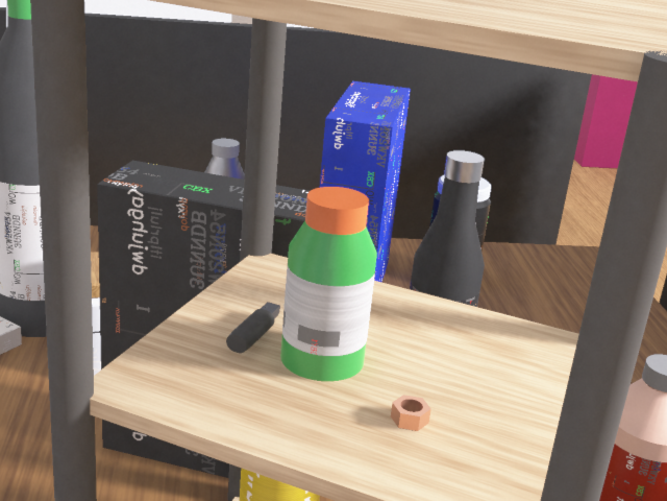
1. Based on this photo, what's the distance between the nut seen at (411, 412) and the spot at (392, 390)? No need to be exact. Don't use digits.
thirty-two millimetres
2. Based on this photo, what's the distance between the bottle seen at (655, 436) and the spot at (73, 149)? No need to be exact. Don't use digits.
four hundred forty-eight millimetres
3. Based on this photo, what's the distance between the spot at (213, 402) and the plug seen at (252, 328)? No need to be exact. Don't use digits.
fifty-eight millimetres
